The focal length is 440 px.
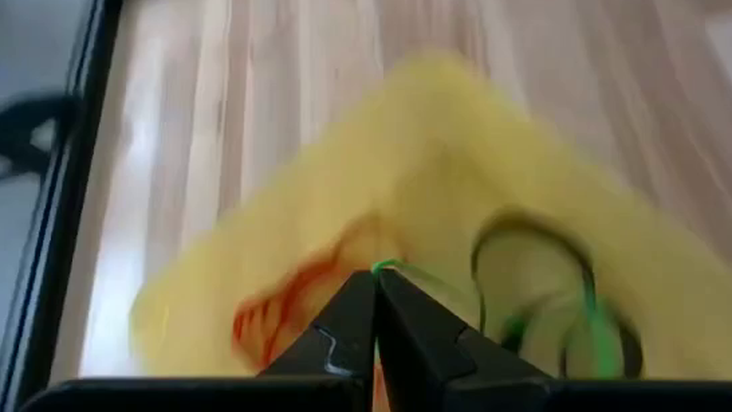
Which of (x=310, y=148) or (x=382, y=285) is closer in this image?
(x=382, y=285)

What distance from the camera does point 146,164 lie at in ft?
1.042

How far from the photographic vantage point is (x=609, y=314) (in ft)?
0.613

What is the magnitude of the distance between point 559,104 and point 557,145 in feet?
0.081

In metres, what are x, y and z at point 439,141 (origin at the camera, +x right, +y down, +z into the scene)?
(0.040, -0.035, 0.243)

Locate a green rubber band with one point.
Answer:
(606,356)

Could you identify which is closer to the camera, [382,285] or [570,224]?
[382,285]

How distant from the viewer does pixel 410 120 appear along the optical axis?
0.257 meters

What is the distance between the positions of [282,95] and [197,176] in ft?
0.266

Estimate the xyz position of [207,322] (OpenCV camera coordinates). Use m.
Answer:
(-0.093, 0.068, 0.246)

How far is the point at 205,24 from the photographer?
13.98 inches

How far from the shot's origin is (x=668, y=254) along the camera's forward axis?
7.64 inches

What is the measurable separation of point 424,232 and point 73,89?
312mm

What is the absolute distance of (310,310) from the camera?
231mm

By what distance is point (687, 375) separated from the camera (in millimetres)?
176

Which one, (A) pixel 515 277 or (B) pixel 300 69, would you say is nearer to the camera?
(A) pixel 515 277

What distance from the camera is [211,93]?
0.323 m

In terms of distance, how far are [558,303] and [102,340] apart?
0.891 feet
